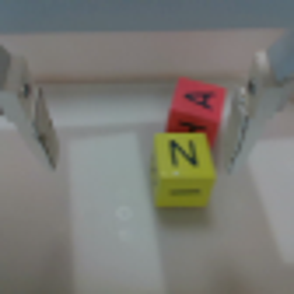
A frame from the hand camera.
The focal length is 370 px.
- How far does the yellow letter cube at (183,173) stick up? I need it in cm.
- It's 3.4 centimetres tall.
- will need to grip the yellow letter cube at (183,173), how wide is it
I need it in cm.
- Roughly 3.5 centimetres.
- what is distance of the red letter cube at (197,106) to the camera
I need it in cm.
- Roughly 24.3 centimetres from the viewpoint.
